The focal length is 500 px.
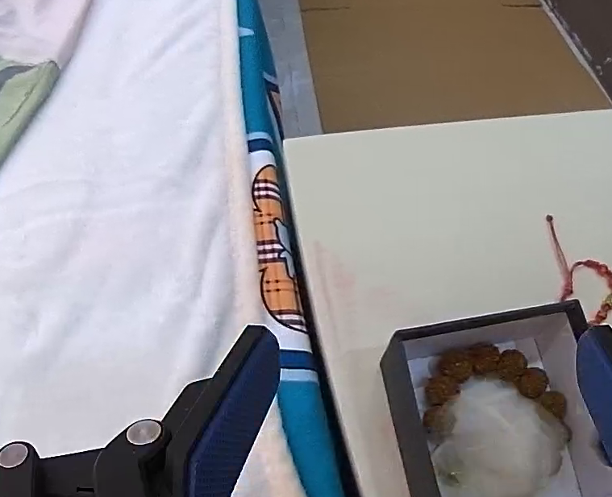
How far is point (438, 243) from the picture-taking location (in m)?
0.32

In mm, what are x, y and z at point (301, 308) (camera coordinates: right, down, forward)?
(-3, 38, 315)

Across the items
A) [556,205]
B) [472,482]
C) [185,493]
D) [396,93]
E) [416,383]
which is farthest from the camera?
[396,93]

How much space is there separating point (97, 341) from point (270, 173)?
16.8cm

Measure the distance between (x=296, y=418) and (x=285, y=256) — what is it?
104mm

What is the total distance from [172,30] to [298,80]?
24.27 inches

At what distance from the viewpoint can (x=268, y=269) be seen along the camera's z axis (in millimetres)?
318

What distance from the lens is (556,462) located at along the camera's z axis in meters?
0.23

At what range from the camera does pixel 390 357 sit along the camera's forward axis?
242mm

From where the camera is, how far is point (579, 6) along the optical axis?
3.339 feet

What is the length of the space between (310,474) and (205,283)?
126 mm

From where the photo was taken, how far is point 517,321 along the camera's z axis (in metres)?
0.24

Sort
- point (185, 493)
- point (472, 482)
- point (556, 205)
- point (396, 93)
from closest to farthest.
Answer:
point (185, 493), point (472, 482), point (556, 205), point (396, 93)

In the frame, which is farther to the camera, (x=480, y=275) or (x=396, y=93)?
(x=396, y=93)

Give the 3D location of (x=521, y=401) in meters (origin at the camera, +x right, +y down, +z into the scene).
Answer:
(0.114, 0.087, 0.247)

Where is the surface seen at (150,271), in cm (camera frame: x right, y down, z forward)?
(-9.9, 1.6, 30.5)

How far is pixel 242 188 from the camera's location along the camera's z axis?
338 mm

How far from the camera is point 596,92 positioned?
99.6cm

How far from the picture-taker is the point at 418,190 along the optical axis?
0.34 meters

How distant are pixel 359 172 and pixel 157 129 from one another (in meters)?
0.16

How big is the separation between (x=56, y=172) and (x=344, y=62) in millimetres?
819

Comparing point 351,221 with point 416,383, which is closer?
point 416,383

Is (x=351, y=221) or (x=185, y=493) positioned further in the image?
(x=351, y=221)
